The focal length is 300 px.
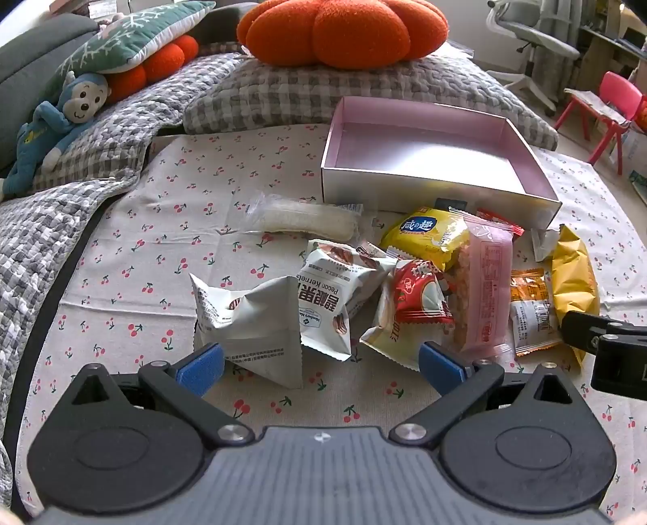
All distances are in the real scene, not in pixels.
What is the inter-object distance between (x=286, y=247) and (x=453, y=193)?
16.4 centimetres

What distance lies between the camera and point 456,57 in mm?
476

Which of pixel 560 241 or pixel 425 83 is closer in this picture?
pixel 560 241

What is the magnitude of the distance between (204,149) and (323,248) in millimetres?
305

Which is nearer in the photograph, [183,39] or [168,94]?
[168,94]

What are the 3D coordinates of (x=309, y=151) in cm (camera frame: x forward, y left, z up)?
(36.2, 1.4, 15.7)

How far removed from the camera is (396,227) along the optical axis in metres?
0.257

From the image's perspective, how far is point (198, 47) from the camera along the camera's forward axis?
2.022 ft

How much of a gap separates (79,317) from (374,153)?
1.287ft

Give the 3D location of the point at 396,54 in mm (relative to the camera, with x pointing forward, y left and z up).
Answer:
(334, -108, 314)

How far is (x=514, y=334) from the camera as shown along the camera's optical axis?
198 mm

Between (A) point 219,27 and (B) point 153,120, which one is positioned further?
(A) point 219,27

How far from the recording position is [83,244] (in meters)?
0.290

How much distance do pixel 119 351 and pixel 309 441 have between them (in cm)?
24.3

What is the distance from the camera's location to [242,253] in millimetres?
276

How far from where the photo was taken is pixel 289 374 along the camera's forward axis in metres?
0.194

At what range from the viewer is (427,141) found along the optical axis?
0.365 meters

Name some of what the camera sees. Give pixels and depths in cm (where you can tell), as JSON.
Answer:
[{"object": "blue monkey toy", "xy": [53, 129]}, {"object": "red-and-white packet", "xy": [421, 299], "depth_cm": 16.9}, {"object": "white roll", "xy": [303, 220], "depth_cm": 27.1}, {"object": "cherry-print cloth", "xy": [170, 250], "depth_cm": 28.5}, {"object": "empty pink box", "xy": [425, 162], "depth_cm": 33.7}, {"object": "yellow packet", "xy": [433, 234], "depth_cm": 22.3}]
